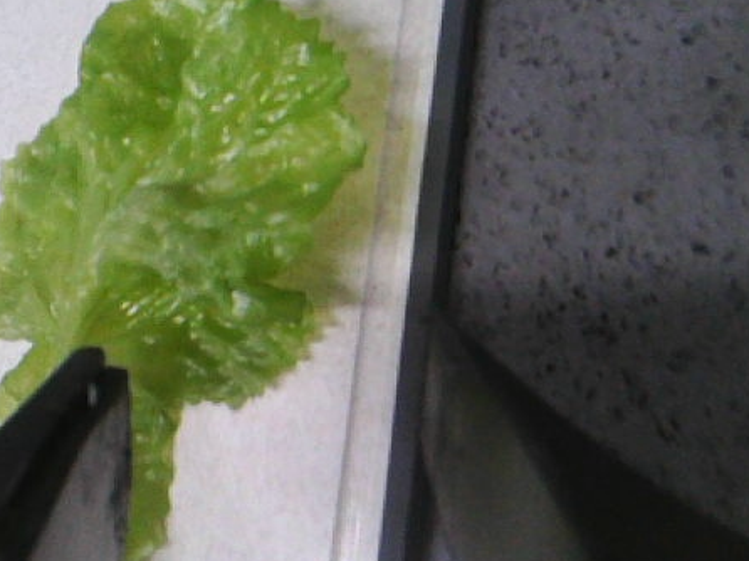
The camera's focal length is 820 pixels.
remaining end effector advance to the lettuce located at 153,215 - 7.2 cm
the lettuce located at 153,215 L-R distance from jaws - 2.6 cm left
